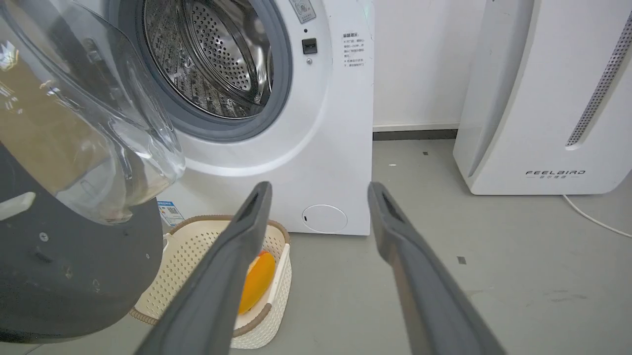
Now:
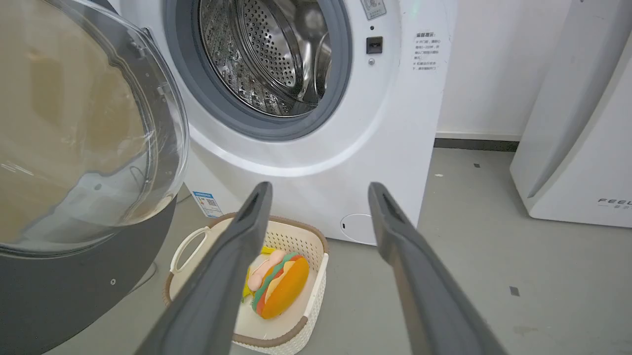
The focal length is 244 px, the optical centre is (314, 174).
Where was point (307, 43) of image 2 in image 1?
[258, 48]
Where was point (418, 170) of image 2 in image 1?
[363, 158]
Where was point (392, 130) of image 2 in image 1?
[335, 122]
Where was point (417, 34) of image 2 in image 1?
[344, 35]
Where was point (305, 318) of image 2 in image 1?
[269, 305]
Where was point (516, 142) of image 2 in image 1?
[456, 129]
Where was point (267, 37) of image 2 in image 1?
[219, 43]
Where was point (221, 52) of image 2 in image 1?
[172, 59]
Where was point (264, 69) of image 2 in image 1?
[218, 74]
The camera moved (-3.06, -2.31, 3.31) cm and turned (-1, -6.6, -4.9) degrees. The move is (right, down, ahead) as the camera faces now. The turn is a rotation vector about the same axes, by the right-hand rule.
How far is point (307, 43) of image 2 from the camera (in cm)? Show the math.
Same point in image 1: (258, 48)
Lens distortion: small
Corrected for the turn = (258, 48) rotated by (1, 6.6, 4.9) degrees = (298, 42)
Shift in x = 298 - 307 = -9 px, too small to triangulate
Estimated depth ≈ 71.9 cm
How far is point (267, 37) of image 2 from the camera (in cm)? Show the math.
Same point in image 1: (219, 43)
Lens distortion: small
Corrected for the turn = (219, 43) rotated by (1, 6.6, 4.9) degrees = (261, 36)
Shift in x = 261 - 267 = -6 px, too small to triangulate
Estimated depth ≈ 70.8 cm
